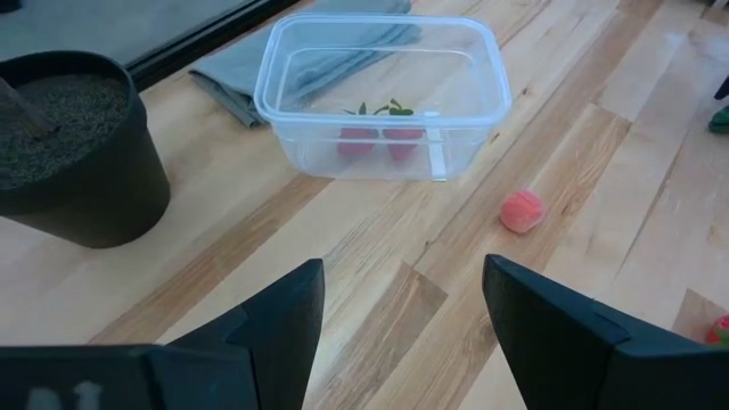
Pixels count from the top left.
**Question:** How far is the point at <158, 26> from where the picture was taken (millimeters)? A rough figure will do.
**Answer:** 1948 millimeters

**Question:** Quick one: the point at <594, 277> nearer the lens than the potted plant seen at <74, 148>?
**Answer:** Nope

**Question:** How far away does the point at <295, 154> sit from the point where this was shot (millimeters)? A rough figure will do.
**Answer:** 282 millimeters

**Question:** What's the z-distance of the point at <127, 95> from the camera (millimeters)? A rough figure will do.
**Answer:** 242 millimeters

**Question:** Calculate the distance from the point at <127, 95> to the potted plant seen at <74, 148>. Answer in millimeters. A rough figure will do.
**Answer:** 47 millimeters

